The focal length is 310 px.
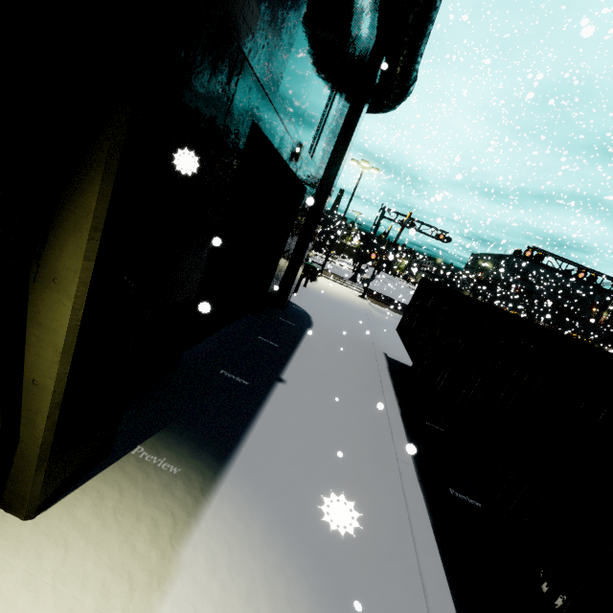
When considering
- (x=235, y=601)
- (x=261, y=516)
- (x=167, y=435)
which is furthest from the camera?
(x=167, y=435)

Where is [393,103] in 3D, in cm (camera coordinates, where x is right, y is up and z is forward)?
(298, 696, 1053)

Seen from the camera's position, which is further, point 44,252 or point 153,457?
point 153,457

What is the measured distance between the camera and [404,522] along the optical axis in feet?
14.6

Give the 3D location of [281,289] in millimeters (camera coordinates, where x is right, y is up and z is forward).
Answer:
(-1018, 672, 12297)

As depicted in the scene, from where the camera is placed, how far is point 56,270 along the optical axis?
2211 mm

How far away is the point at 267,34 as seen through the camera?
402 centimetres

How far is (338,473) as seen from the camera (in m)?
4.82

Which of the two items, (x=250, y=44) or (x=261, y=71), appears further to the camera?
(x=261, y=71)

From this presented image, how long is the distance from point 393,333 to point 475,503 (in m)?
12.3

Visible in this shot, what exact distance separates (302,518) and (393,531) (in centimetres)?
137

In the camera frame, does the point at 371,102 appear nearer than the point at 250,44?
No

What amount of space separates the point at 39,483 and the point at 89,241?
2.20 m

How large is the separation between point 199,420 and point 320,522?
2233 mm

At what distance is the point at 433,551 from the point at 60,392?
478 cm

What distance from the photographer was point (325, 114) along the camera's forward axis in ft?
27.8

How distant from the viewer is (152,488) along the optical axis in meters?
3.46

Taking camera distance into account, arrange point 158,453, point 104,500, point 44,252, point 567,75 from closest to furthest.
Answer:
point 44,252, point 104,500, point 158,453, point 567,75

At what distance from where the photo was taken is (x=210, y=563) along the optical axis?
9.77 feet

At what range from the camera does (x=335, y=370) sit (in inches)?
345

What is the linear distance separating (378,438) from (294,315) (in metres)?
6.83

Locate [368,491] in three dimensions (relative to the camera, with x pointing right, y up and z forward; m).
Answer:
(0.95, -2.86, 4.73)

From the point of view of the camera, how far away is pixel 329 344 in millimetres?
10688
